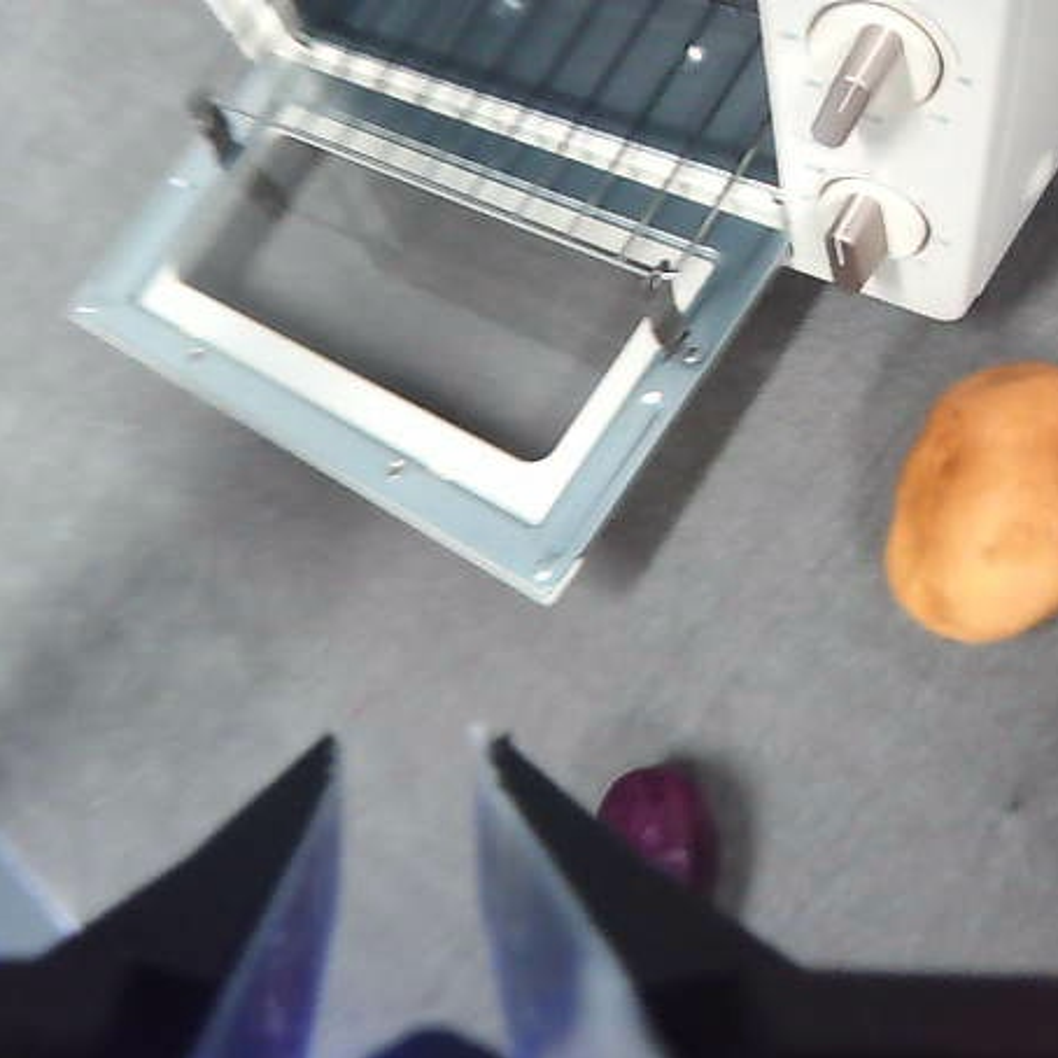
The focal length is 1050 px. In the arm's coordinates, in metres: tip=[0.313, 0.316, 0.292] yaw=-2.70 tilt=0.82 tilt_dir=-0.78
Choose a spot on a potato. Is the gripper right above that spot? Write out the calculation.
Potato: pixel (1005, 495)
Spot straight below the gripper: (677, 905)
Error right in the image ≈ 0.113 m
Error up in the image ≈ 0.113 m
Image right, in the arm's axes = (cos(yaw), sin(yaw)) = (cos(-2.70), sin(-2.70)) = (-0.904, -0.427)
Image up, in the arm's axes = (-sin(yaw), cos(yaw)) = (0.427, -0.904)
Move = error right × image right + error up × image up = 0.113 × (-0.904, -0.427) + 0.113 × (0.427, -0.904) = (-0.054, -0.150) m
New position = tip + move = (0.313, 0.316) + (-0.054, -0.150) = (0.259, 0.166) m
Length of the move = √((-0.054)² + (-0.150)²) = 0.159 m
Lined up (within 0.02 m)? 0.159 ≥ 0.02, so no
